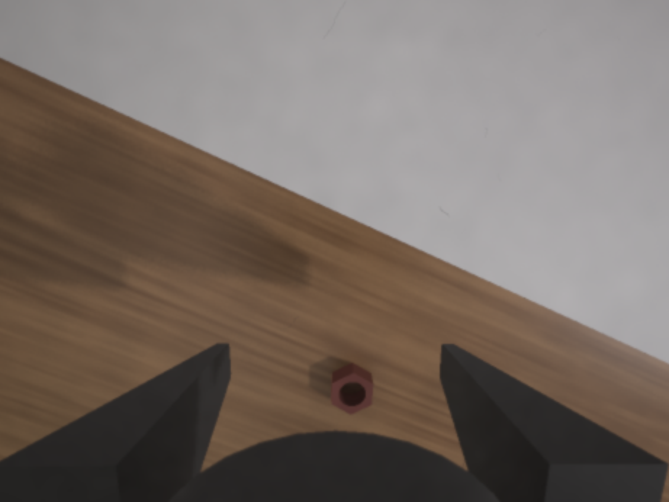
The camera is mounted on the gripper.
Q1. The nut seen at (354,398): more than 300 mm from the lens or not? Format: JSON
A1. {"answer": false}

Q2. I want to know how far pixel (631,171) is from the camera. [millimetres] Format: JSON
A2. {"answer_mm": 195}

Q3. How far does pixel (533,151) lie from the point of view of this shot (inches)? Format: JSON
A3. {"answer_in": 7.6}

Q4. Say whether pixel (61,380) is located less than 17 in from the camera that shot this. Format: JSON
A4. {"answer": true}

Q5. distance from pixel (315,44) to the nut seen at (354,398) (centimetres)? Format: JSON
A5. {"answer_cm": 16.0}

